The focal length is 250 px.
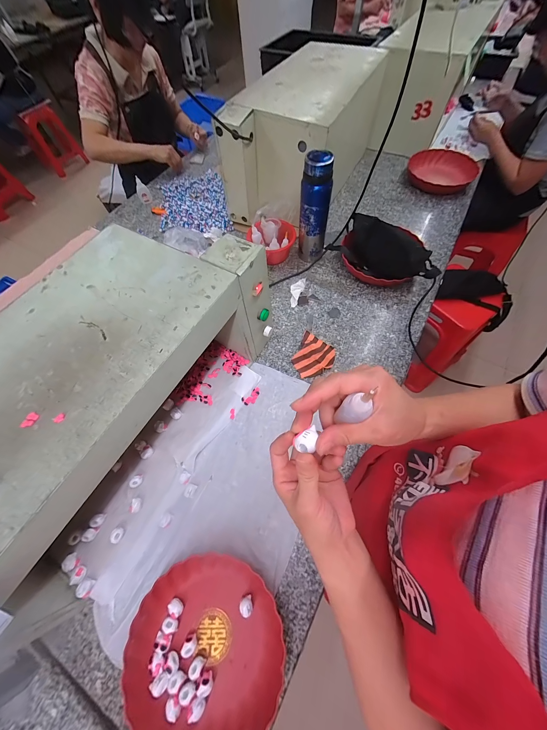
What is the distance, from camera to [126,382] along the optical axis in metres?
0.325

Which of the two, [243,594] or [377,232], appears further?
[377,232]

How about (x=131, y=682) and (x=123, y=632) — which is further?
(x=123, y=632)

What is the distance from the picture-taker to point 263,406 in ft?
1.978

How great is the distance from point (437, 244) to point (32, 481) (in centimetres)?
110.2

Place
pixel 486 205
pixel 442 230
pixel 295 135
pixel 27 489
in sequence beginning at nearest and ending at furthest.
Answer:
pixel 27 489, pixel 295 135, pixel 442 230, pixel 486 205

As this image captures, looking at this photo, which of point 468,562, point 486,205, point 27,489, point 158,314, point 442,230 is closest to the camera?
point 468,562

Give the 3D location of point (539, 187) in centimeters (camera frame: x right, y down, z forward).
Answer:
(105.9, -70.4, 98.6)

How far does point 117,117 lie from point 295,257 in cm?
98.0

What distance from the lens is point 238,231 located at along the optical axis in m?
0.899

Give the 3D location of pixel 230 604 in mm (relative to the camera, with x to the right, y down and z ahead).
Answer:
(-77, 431, 447)

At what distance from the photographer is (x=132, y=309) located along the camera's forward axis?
37.7cm

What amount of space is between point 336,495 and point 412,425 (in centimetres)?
10.7

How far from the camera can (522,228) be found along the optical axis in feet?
3.776

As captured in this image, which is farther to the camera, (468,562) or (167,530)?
(167,530)

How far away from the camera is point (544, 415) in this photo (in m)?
0.202

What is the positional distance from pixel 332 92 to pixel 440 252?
0.571 m

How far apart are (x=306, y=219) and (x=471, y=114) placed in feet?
4.014

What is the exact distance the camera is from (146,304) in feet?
1.244

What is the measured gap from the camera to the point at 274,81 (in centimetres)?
69.8

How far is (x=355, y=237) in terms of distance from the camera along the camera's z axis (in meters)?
0.732

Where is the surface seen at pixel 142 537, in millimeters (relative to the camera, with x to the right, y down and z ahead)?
(-257, 337, 485)

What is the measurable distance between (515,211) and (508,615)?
1.546m
